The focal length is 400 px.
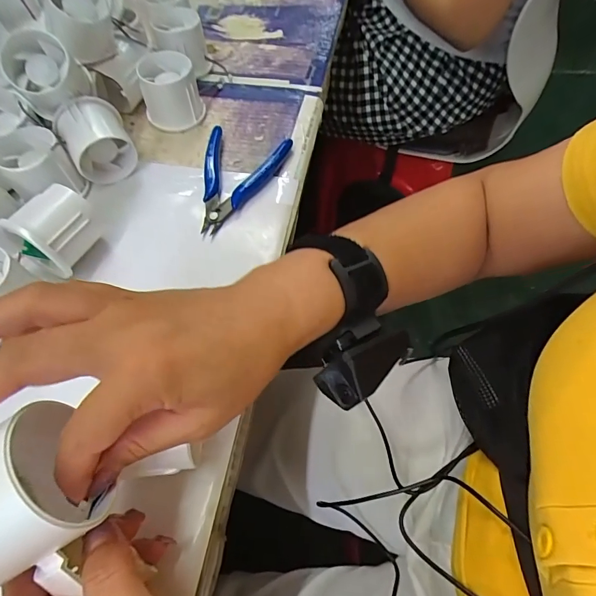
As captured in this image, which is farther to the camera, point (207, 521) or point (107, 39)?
point (107, 39)

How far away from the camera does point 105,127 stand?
34.8cm

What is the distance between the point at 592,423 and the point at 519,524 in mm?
128

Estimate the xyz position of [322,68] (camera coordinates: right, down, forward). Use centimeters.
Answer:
(2.6, -24.9, 43.7)

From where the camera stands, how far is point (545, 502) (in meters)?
0.18

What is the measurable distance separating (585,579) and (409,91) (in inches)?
26.30

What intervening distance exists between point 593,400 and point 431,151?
65.9 centimetres

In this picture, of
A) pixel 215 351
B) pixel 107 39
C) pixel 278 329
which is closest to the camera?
pixel 215 351

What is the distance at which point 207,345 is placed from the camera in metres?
0.18

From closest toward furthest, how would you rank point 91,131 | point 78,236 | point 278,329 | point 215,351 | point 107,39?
point 215,351 < point 278,329 < point 78,236 < point 91,131 < point 107,39

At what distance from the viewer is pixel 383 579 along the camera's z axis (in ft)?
1.28

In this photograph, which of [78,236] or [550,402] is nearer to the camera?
[550,402]

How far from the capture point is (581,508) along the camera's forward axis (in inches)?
6.68

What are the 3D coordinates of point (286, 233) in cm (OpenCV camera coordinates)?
(-1.0, -5.5, 34.4)

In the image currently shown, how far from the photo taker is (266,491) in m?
0.47

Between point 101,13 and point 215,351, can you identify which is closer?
point 215,351

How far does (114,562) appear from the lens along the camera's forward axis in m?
0.18

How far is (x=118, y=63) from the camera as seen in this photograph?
0.37 m

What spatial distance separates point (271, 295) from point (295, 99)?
0.30 meters

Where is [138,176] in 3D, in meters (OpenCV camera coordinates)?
(-0.146, -0.111, 0.369)

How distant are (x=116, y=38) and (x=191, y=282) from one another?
25.3 cm

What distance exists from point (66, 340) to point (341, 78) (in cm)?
65.1

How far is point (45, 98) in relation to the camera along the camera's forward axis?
33.7cm
